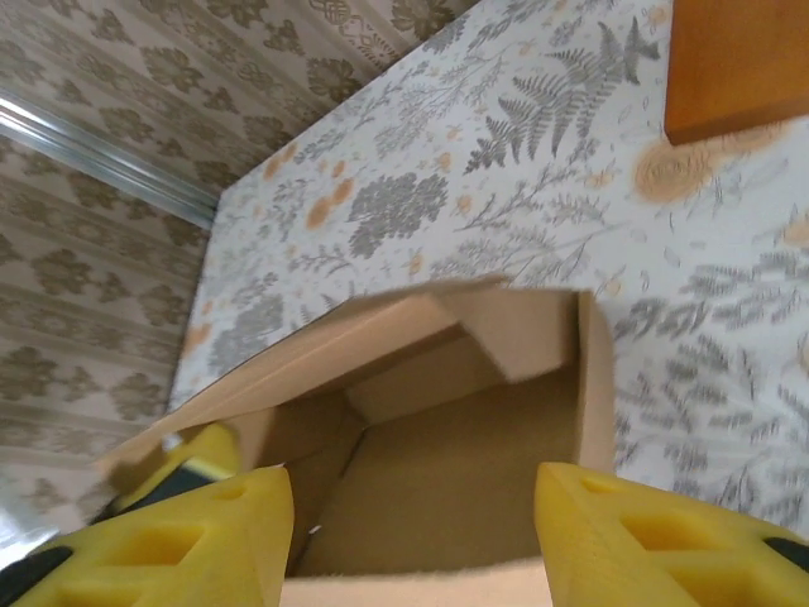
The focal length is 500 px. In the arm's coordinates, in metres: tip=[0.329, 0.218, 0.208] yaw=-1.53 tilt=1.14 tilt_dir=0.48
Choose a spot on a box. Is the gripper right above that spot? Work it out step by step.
Box: at (411, 410)
Going straight down, the gripper lands at: (711, 540)
Error right in the image ≈ -0.160 m
Error up in the image ≈ 0.093 m
Image right, in the arm's axes = (cos(yaw), sin(yaw)) = (cos(-1.53), sin(-1.53)) = (0.041, -0.999)
Image up, in the arm's axes = (-sin(yaw), cos(yaw)) = (0.999, 0.041)
Move = error right × image right + error up × image up = -0.160 × (0.041, -0.999) + 0.093 × (0.999, 0.041) = (0.086, 0.164) m
Goal = tip + move = (0.329, 0.218) + (0.086, 0.164) = (0.415, 0.382) m
Distance to move = √(0.086² + 0.164²) = 0.185 m
Lined up (within 0.02 m)? 0.185 ≥ 0.02, so no
